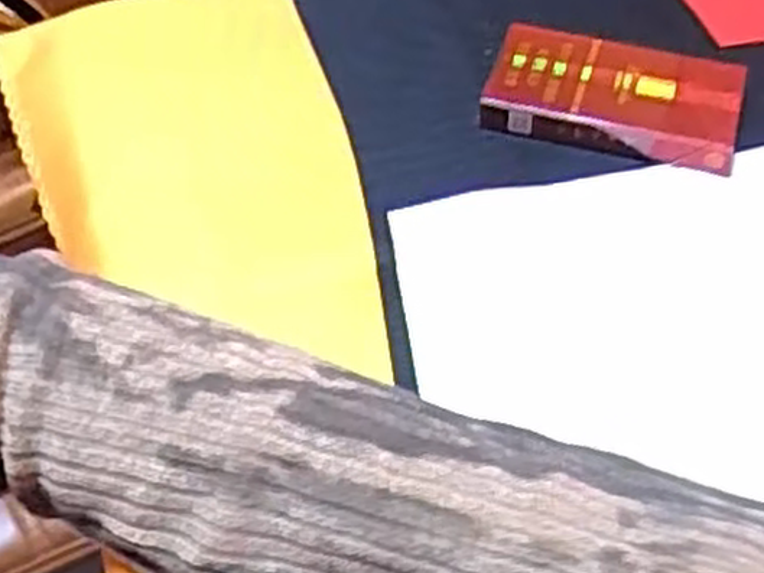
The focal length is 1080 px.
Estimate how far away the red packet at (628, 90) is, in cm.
43.8
